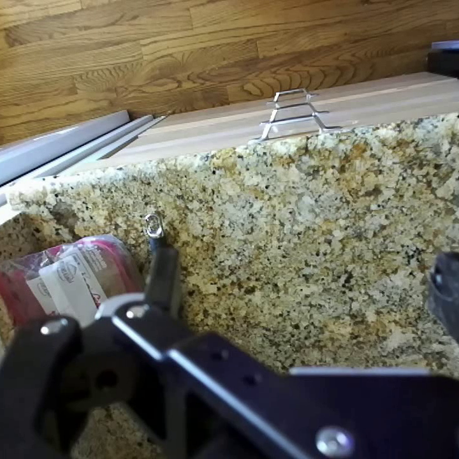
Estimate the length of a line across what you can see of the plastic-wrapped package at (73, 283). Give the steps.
Actual span ≈ 17.2 cm
Edges: (5, 305), (135, 265)
Span in pixels = √((135 − 5)² + (305 − 265)²) = 136 px
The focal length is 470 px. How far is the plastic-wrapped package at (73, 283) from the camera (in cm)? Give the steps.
Depth = focal length × actual span / span in pixels = 470 × 17.2 / 136 = 59.4 cm
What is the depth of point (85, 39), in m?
1.57
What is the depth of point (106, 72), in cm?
160.4
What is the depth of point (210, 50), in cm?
153.8
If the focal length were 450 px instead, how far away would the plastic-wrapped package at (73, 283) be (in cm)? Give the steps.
Depth = focal length × actual span / span in pixels = 450 × 17.2 / 136 = 56.9 cm
